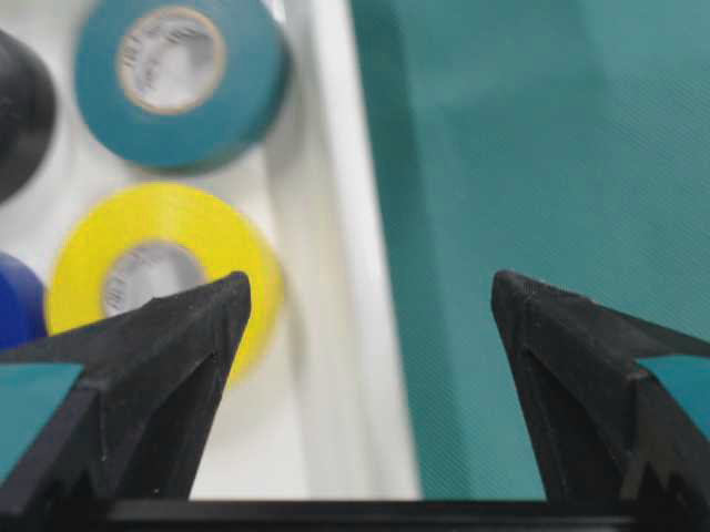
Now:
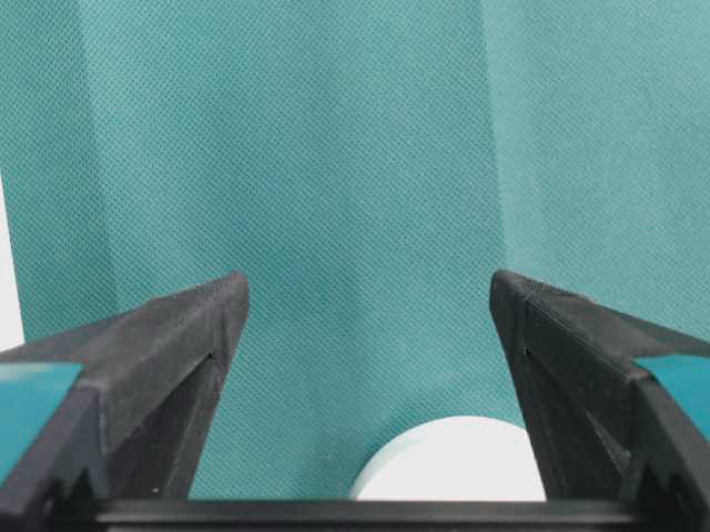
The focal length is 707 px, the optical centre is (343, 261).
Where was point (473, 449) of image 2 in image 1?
out of view
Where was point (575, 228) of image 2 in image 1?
out of view
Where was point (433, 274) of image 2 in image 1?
out of view
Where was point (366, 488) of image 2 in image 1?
out of view
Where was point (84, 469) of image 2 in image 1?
on the gripper
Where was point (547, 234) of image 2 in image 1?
out of view
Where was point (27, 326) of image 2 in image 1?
out of view
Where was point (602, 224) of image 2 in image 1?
out of view
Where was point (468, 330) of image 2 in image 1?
out of view
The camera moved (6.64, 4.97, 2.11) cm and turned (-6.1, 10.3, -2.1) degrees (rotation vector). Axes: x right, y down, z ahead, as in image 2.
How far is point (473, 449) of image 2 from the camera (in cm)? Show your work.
Same point in image 1: out of view, so can't triangulate
Depth ≈ 19.4 cm
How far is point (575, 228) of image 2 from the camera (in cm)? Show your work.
Same point in image 1: out of view, so can't triangulate
Depth ≈ 20.7 cm
